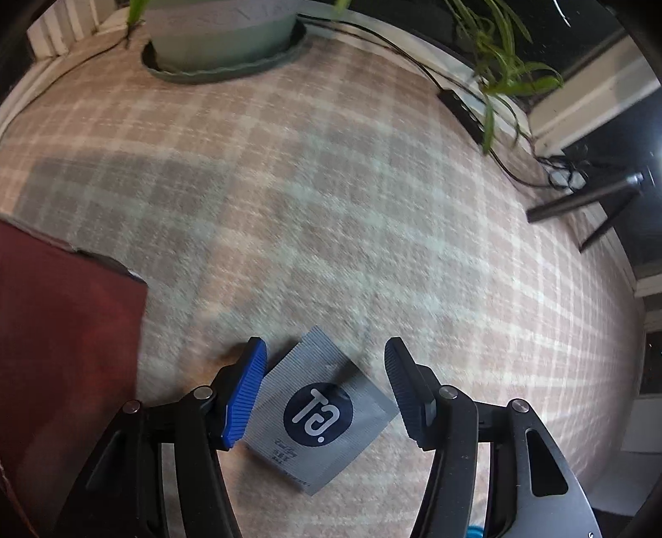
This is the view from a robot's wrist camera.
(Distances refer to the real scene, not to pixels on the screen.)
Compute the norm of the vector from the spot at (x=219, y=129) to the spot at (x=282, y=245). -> Close to 7.7 cm.
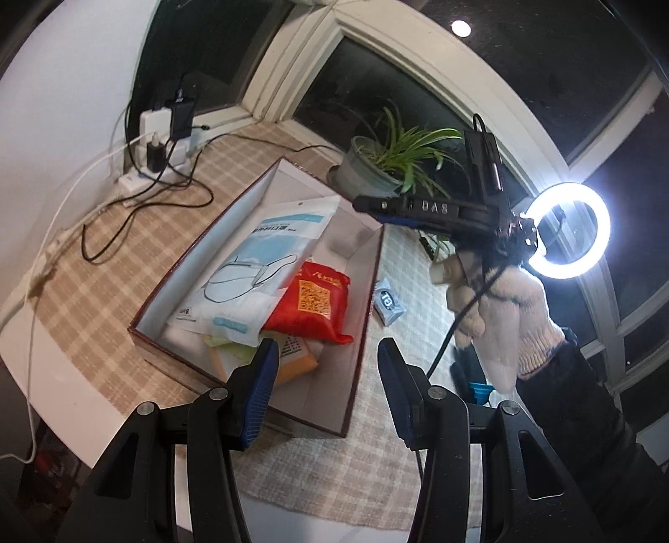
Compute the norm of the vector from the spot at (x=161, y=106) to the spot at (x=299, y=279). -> Close to 31.3 cm.
